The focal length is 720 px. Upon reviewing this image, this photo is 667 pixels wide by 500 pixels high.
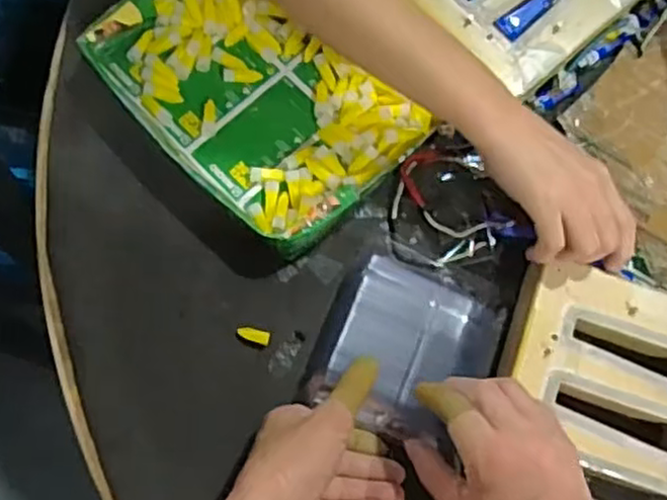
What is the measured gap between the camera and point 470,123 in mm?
495

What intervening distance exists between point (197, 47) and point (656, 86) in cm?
38.4

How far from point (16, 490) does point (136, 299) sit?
2.674 ft

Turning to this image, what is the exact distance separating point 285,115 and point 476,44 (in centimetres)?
16.0

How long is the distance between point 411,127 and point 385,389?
0.203 m

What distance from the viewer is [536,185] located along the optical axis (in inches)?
19.73

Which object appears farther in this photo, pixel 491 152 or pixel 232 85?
pixel 232 85

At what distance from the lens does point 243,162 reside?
566mm

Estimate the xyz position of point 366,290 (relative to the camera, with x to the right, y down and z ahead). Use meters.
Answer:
(0.024, 0.031, 0.543)

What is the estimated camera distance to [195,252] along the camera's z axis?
547mm

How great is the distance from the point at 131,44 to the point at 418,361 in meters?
0.339

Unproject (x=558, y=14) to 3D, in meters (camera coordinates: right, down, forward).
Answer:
(0.181, -0.191, 0.592)

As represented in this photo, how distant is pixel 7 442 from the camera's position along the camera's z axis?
1.167 m

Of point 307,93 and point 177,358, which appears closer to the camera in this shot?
point 177,358

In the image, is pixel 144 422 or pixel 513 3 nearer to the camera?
pixel 144 422

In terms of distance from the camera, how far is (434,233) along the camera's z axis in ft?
1.852

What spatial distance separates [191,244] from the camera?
1.801 ft

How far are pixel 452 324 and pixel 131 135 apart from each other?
0.291 m

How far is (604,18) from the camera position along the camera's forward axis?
597 millimetres

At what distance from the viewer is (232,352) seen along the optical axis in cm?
52.8

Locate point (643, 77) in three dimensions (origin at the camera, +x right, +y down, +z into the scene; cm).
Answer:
(25.9, -14.5, 62.2)
